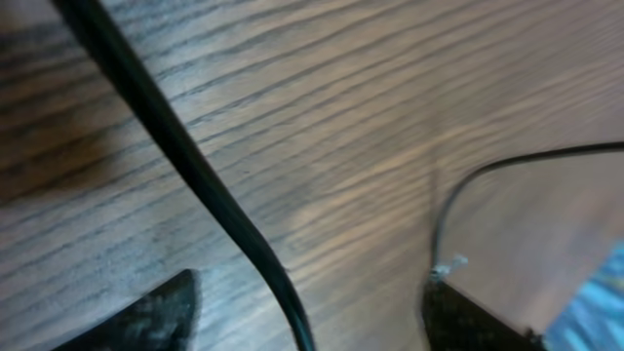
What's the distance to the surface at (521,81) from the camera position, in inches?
9.6 in.

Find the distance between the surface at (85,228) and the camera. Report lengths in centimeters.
10.9 cm.

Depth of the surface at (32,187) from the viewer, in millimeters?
98 mm.

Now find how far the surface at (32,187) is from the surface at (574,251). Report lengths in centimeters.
61.7 cm.

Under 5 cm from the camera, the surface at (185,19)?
No.

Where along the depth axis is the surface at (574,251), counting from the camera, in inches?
18.5 in.

